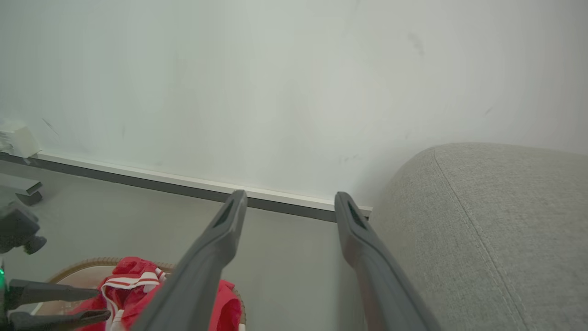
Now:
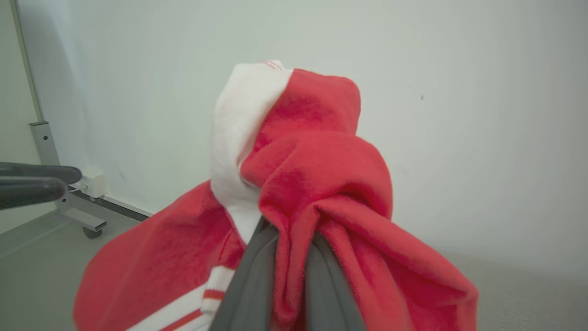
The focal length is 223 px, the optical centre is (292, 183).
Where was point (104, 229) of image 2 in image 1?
[43, 191]
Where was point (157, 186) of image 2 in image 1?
[91, 127]
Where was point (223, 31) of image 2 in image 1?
out of view
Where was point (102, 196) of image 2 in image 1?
[34, 154]
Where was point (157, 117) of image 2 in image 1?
[58, 24]
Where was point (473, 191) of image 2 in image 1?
[510, 60]
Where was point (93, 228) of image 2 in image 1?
[25, 192]
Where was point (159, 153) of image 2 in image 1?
[77, 79]
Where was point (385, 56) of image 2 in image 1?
out of view
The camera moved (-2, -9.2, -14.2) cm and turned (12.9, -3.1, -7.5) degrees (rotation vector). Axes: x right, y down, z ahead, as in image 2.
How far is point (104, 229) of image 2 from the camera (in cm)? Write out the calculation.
Match in image 1: (43, 191)
Lens distortion: too large to triangulate
Depth by eye ~ 80.4 cm
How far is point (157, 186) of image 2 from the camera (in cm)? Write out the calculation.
Match in image 1: (91, 127)
Lens distortion: too large to triangulate
Depth by eye ~ 78.4 cm
